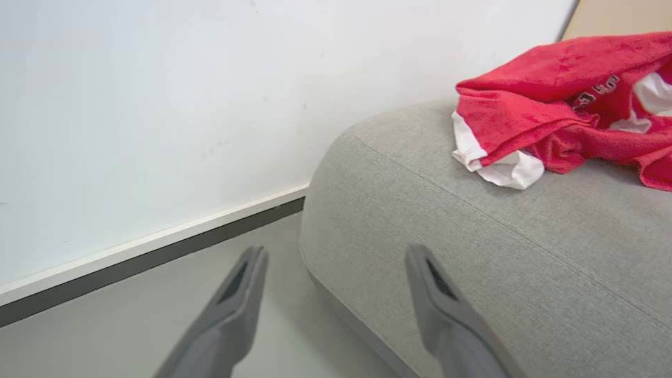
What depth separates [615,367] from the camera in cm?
25.4

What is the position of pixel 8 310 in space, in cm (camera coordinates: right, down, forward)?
(-47.8, 17.4, 45.3)

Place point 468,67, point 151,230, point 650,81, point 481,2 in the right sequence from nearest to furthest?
point 650,81
point 151,230
point 481,2
point 468,67

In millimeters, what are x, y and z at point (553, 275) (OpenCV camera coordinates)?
(190, 76, 291)

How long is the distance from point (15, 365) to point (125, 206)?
26.2cm

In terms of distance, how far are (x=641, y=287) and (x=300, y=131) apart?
0.586 meters

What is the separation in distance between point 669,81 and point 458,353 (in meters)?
0.436

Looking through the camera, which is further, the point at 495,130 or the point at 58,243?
the point at 58,243

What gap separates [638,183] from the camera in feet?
1.185

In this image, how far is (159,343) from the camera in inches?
19.07

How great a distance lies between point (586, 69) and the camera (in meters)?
0.359

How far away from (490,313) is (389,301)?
0.401 ft

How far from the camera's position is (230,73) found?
551 millimetres

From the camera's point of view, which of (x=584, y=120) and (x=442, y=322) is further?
(x=584, y=120)

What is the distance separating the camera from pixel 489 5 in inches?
37.53

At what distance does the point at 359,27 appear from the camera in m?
0.690

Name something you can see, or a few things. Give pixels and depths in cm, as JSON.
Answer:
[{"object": "dark baseboard", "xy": [91, 277], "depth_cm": 52.8}, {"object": "clothing", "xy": [553, 100], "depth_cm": 38.2}]

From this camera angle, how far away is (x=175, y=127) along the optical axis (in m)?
0.527
